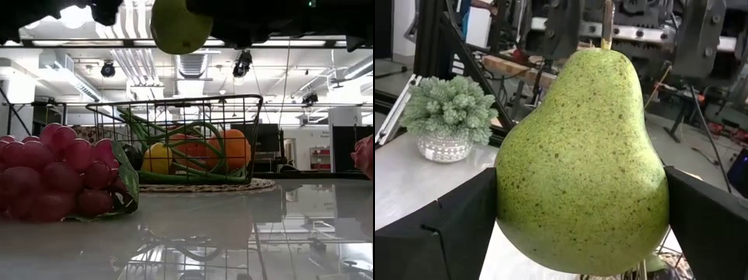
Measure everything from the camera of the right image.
from the fingertips, is the pear near 582,158 under 0.05 meters away

Yes.

